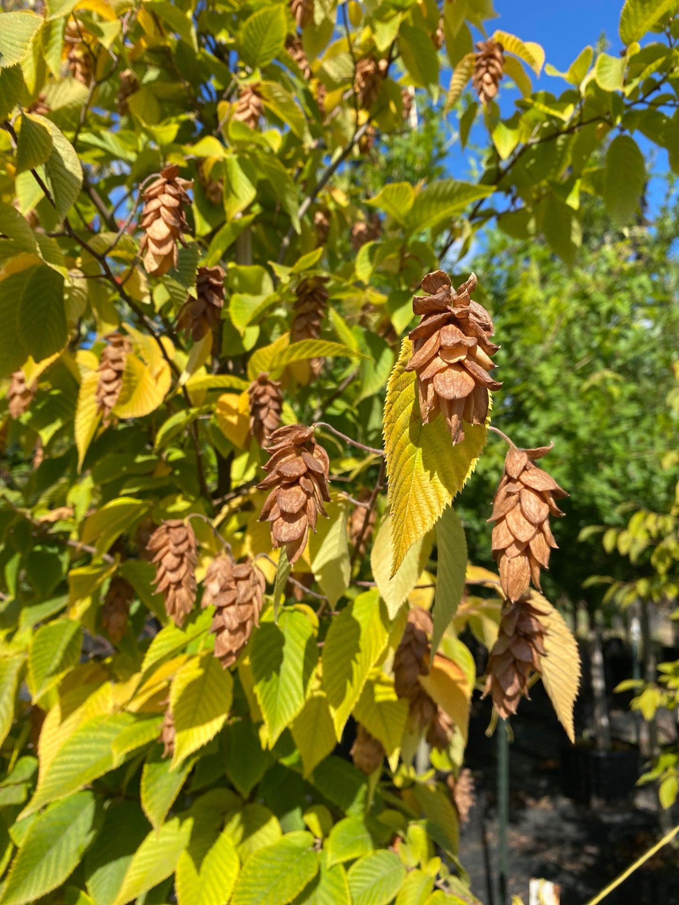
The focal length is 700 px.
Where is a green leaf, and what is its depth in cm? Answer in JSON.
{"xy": [353, 653], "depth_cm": 33.5}
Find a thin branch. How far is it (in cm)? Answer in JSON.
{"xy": [347, 438], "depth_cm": 28.5}
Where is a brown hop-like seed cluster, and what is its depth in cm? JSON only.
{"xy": [453, 354], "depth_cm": 20.1}
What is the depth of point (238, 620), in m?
0.324
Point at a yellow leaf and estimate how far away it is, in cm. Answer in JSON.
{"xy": [420, 460], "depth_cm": 22.1}
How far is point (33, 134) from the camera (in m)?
0.300
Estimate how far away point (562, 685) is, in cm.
31.0
